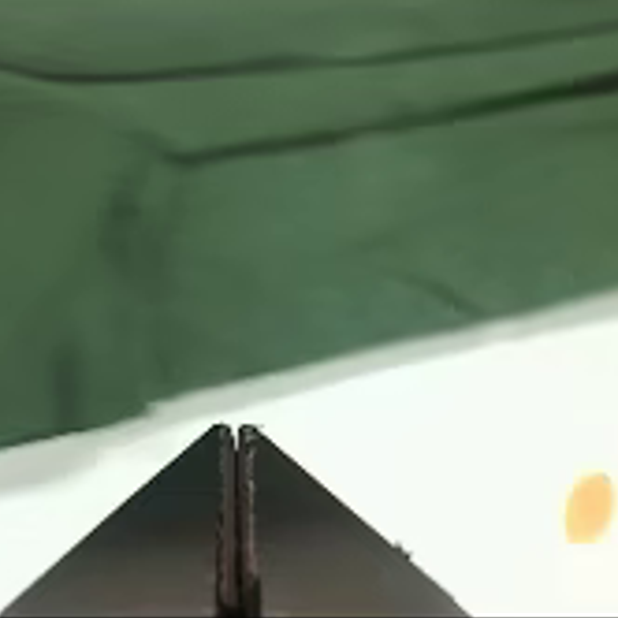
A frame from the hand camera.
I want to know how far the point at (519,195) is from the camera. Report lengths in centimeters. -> 38.4 centimeters.
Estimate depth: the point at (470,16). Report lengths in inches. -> It's 14.2 inches away.
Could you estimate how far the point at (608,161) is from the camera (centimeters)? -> The point at (608,161) sits about 40.5 centimeters away.
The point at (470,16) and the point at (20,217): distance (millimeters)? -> About 196 millimeters apart.
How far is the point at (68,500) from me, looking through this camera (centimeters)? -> About 30.1 centimeters from the camera.
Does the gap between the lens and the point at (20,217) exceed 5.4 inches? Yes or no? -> yes
